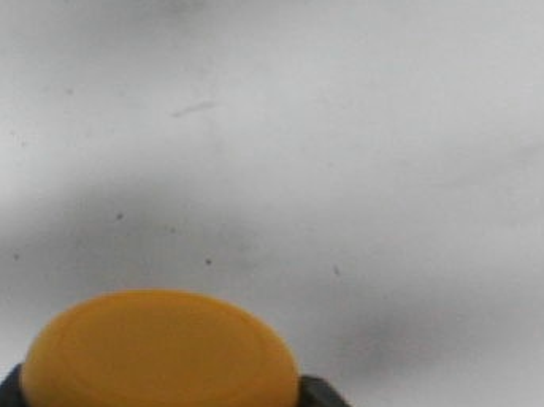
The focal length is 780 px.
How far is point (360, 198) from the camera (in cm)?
18.0
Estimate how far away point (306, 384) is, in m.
0.11
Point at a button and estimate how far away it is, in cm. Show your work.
Location: (165, 382)
Opposite edges: (21, 386), (297, 386)
Apparent span = 297 − 21 = 276 px
Actual span ≈ 3.8 cm
Distance from the camera = focal length × actual span ÷ apparent span = 780 × 3.8 ÷ 276 = 10.7 cm
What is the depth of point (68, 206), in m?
0.18
